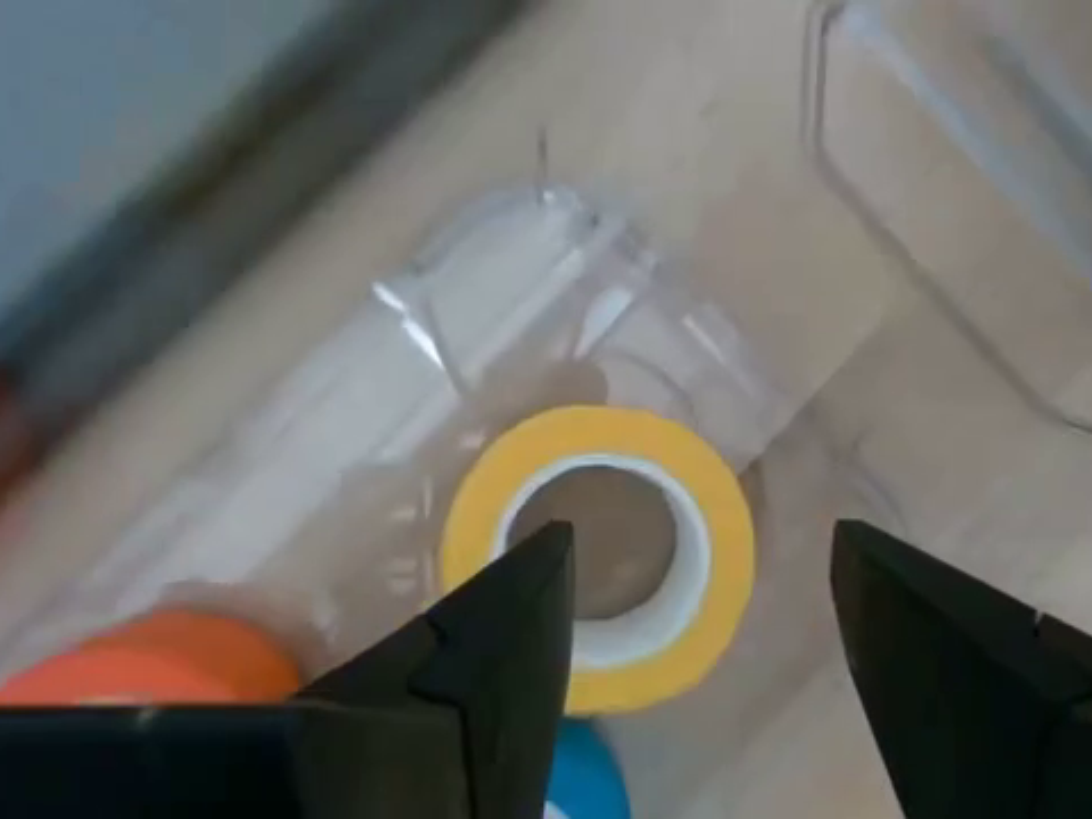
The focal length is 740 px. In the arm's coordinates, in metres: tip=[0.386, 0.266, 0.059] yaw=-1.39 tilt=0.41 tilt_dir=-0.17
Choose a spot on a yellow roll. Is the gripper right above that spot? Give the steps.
Yellow roll: pixel (597, 547)
Going straight down, the gripper lands at: (639, 511)
Gap right in the picture ~ -0.009 m
Gap up in the picture ~ -0.008 m
Picture right, in the arm's axes = (cos(yaw), sin(yaw)) = (cos(-1.39), sin(-1.39)) = (0.180, -0.984)
Picture up, in the arm's axes = (-sin(yaw), cos(yaw)) = (0.984, 0.180)
Move = gap right * picture right + gap up * picture up = -0.009 * (0.180, -0.984) + (-0.008) * (0.984, 0.180) = (-0.009, 0.007) m
New position = tip + move = (0.386, 0.266) + (-0.009, 0.007) = (0.377, 0.273) m
Length of the move = sqrt((-0.009)**2 + 0.007**2) = 0.011 m
Lined up (within 0.02 m)? 0.011 < 0.02, so yes
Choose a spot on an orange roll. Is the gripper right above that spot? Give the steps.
Orange roll: pixel (137, 660)
Going straight down, the gripper lands at: (639, 511)
Gap right in the picture ~ -0.098 m
Gap up in the picture ~ -0.025 m
Picture right, in the arm's axes = (cos(yaw), sin(yaw)) = (cos(-1.39), sin(-1.39)) = (0.180, -0.984)
Picture up, in the arm's axes = (-sin(yaw), cos(yaw)) = (0.984, 0.180)
Move = gap right * picture right + gap up * picture up = -0.098 * (0.180, -0.984) + (-0.025) * (0.984, 0.180) = (-0.042, 0.092) m
New position = tip + move = (0.386, 0.266) + (-0.042, 0.092) = (0.344, 0.358) m
Length of the move = sqrt((-0.042)**2 + 0.092**2) = 0.101 m
Lined up (within 0.02 m)? 0.101 >= 0.02, so no
